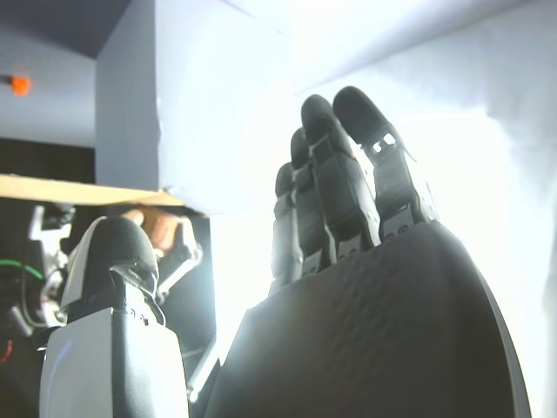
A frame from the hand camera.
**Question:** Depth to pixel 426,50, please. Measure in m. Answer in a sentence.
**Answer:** From where the picture was taken, pixel 426,50 is about 0.313 m away.

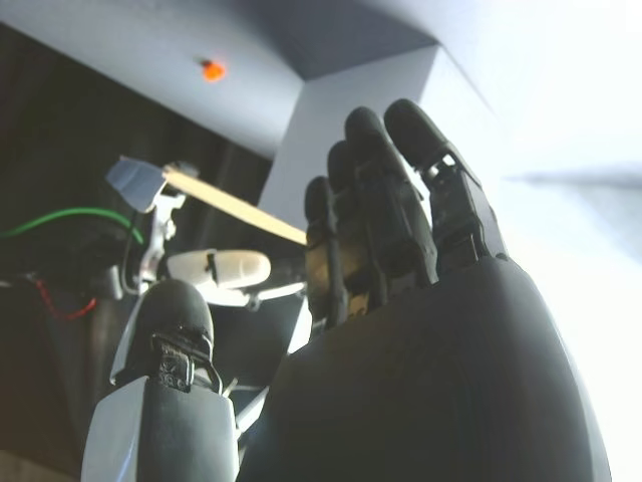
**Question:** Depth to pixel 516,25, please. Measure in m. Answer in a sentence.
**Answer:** From where the picture was taken, pixel 516,25 is about 0.197 m away.

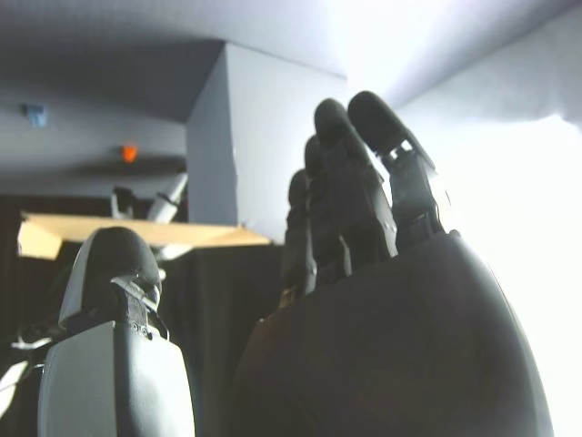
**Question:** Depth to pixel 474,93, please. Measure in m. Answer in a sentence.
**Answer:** From where the picture was taken, pixel 474,93 is about 0.328 m away.

